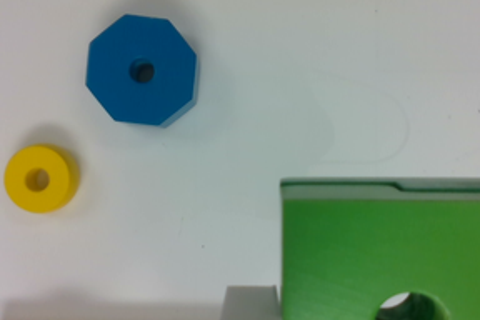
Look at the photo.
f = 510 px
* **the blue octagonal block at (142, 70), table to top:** 2.8 centimetres.
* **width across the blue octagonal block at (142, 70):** 7.0 centimetres.
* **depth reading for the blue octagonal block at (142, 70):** 35.6 centimetres.
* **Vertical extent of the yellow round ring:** 1.8 centimetres.
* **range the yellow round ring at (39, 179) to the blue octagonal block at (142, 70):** 10.5 centimetres.
